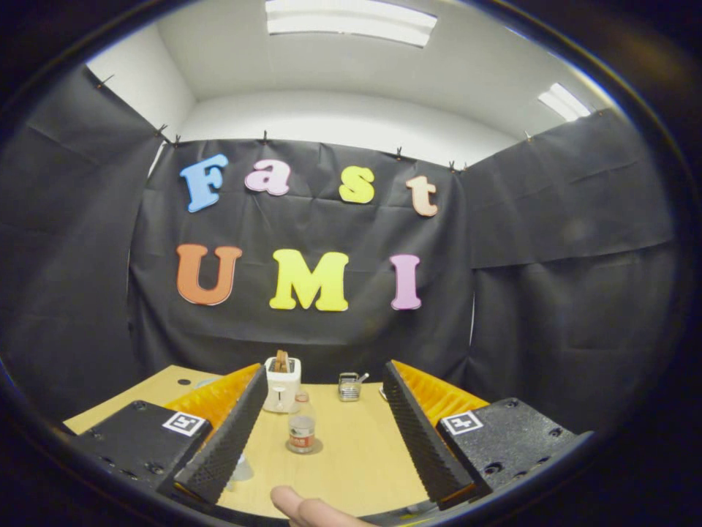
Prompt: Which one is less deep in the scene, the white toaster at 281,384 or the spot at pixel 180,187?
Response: white toaster at 281,384

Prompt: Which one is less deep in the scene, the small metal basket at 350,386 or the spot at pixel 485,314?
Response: small metal basket at 350,386

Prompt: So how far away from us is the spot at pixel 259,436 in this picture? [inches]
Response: 17.3

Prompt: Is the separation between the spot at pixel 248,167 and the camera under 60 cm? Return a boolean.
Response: False

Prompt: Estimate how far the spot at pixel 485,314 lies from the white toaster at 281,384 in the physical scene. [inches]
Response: 43.2

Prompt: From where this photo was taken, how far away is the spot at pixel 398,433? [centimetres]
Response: 51.3

